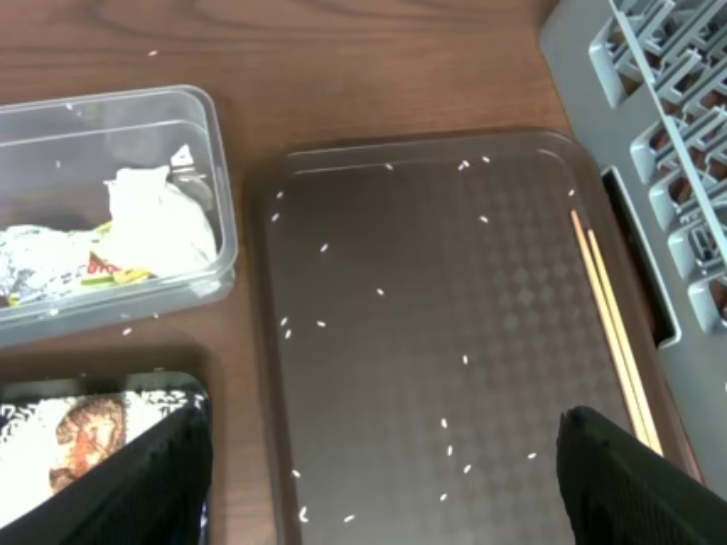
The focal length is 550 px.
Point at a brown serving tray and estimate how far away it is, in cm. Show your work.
Location: (437, 345)
Endpoints: (267, 361), (648, 326)
Span in the image = √((648 - 267)² + (361 - 326)²) = 383 px
Actual span ≈ 30.1 cm
Distance from the camera = focal length × actual span / span in the image = 550 × 30.1 / 383 = 43.2 cm
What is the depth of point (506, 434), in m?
0.402
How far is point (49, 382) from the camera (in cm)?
37.1
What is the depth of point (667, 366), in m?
0.431
